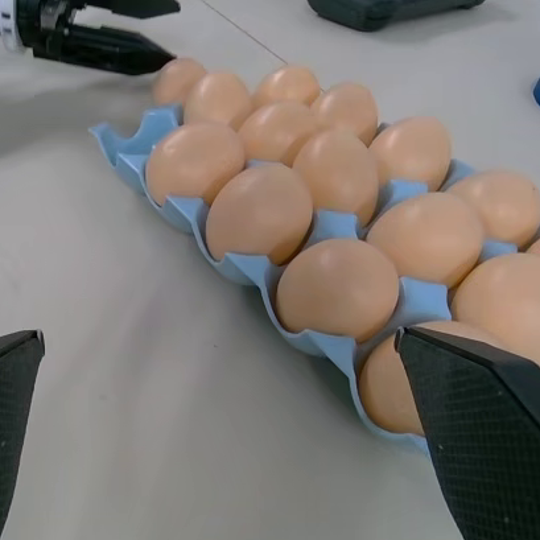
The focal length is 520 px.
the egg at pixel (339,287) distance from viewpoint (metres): 0.184
